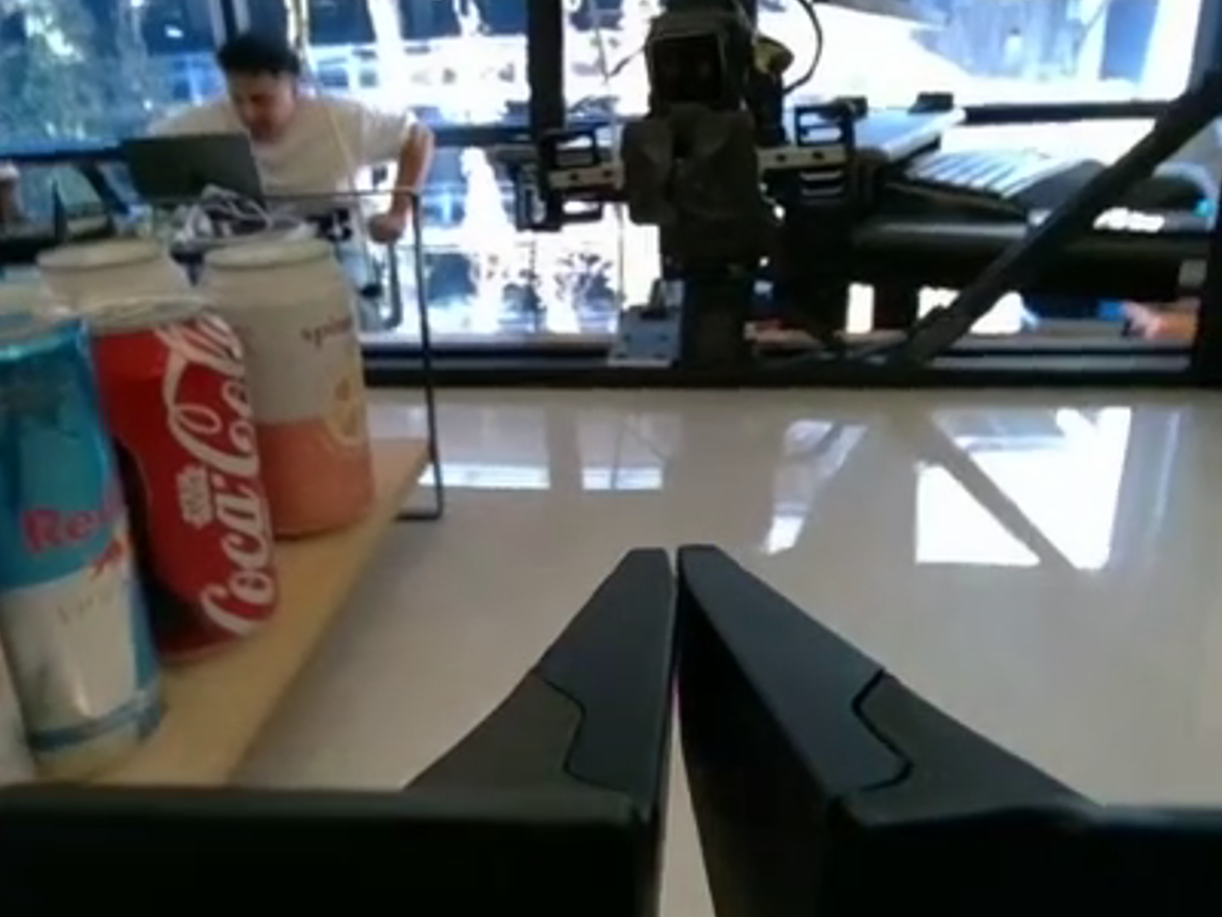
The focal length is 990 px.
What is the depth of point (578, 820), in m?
0.04
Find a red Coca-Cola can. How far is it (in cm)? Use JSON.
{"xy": [166, 346], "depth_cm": 30.8}
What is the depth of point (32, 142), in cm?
288.5
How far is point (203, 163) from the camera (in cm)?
246.1
